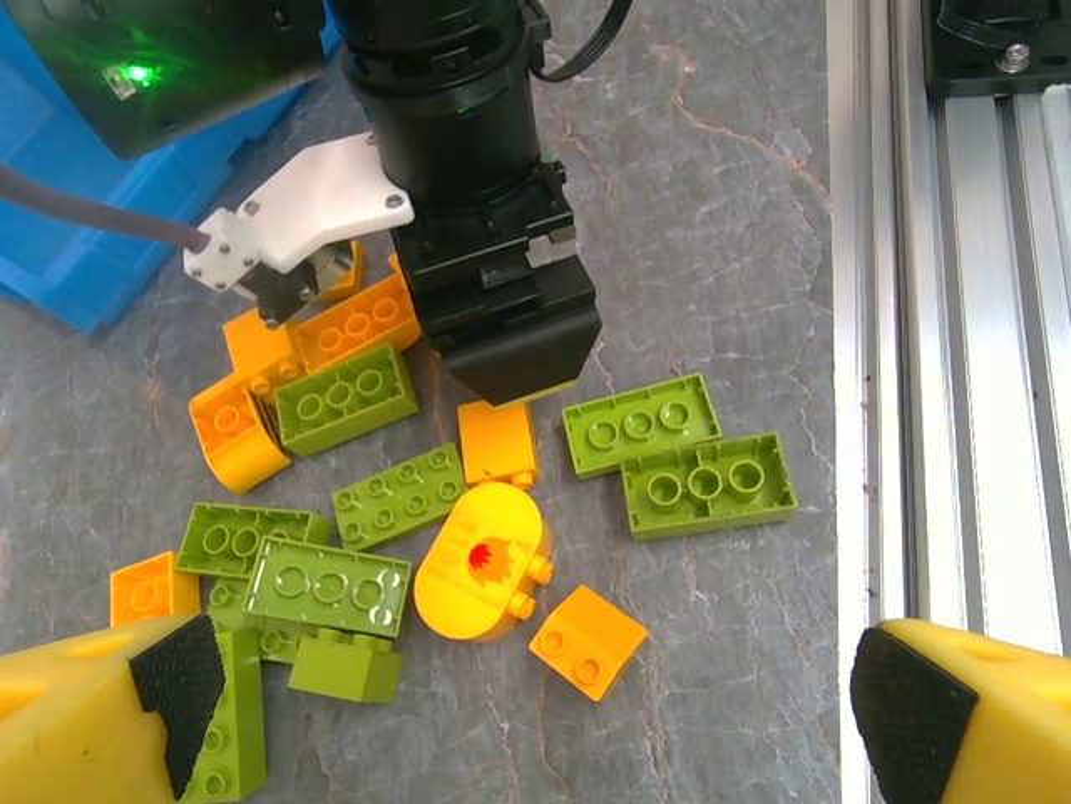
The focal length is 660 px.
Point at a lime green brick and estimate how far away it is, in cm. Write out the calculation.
Location: (380, 510)
Opposite edges: (338, 526), (462, 475)
Size in pixels = √((462 - 338)² + (526 - 475)²) = 134 px
Real size ≈ 6.2 cm
Distance from the camera = focal length · real size / size in pixels = 660 · 6.2 / 134 = 30.5 cm
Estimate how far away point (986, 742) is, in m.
0.068
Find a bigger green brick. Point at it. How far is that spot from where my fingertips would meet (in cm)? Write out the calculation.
Where the fingertips would meet: at (535, 647), depth ≈ 9.4 cm
Bigger green brick: at (355, 397), depth ≈ 31.5 cm
Forward = object depth - fingertip depth = 31.5 - 9.4 = 22.1 cm
Right of the fingertips ≈ -8.3 cm
Down from the fingertips ≈ -3.7 cm
Total distance = √(forward² + right² + down²) = √(22.1² + (-8.3)² + (-3.7)²) = 23.9 cm
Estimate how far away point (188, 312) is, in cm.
39.2
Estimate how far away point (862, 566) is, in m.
0.257
